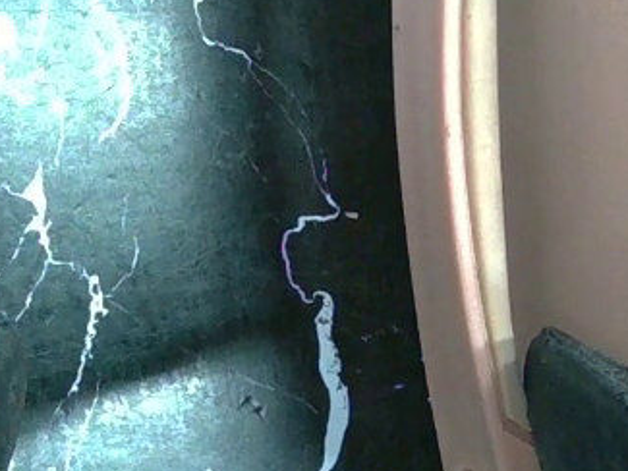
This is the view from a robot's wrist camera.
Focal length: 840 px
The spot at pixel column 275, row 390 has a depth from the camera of 8 in.
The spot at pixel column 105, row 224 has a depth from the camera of 7 in.
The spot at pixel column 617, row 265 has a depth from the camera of 5 in.
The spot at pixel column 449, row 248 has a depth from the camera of 6 in.
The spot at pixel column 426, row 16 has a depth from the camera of 5 in.
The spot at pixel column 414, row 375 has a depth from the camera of 9 in.
